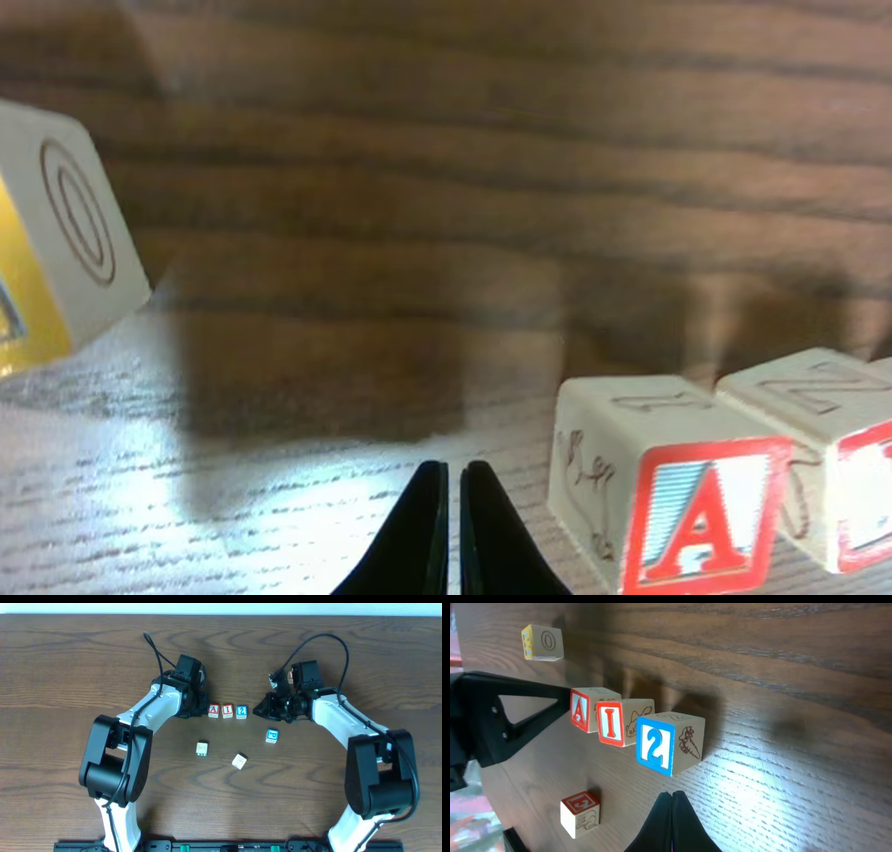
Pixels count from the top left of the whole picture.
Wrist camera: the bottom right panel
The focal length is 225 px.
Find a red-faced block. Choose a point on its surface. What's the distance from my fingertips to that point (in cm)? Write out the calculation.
Where the fingertips would meet: pixel (668, 808), depth ~ 9.5 cm
Red-faced block: pixel (581, 811), depth ~ 22.4 cm
Forward = object depth - fingertip depth = 22.4 - 9.5 = 12.9 cm
Right of the fingertips ~ -8.7 cm
Down from the fingertips ~ 5.1 cm
Distance = sqrt(forward**2 + right**2 + down**2) = sqrt(12.9**2 + (-8.7)**2 + 5.1**2) = 16.4 cm
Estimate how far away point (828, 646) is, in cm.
9.3
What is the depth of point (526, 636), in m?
0.227
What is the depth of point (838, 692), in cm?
9.3
